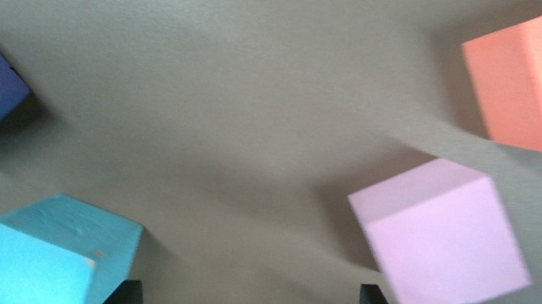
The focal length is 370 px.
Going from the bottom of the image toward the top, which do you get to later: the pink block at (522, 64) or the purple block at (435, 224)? the pink block
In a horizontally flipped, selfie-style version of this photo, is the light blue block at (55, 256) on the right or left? right
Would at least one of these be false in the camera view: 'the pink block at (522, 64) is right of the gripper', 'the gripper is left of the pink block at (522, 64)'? no
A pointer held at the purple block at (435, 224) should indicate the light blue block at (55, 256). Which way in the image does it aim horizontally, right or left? left
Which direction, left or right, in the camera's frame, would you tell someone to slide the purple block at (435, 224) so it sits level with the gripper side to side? left
